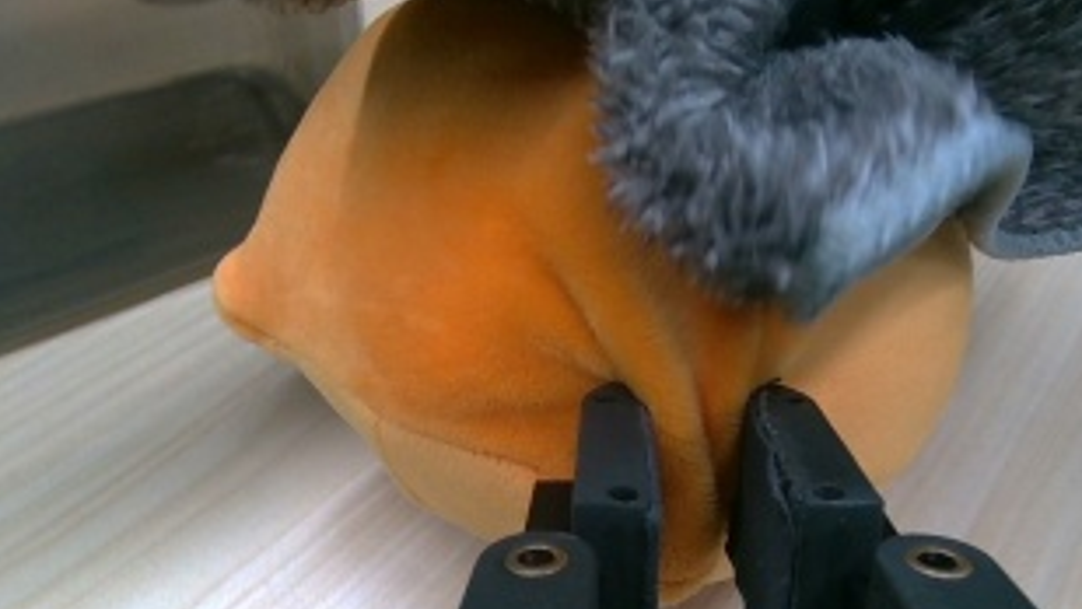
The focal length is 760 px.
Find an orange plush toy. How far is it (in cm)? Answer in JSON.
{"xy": [470, 285], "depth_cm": 10.9}
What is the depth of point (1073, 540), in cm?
18.4
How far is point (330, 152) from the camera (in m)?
0.123
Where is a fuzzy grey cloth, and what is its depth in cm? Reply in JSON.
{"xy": [765, 138], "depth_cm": 8.9}
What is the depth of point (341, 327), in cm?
13.1
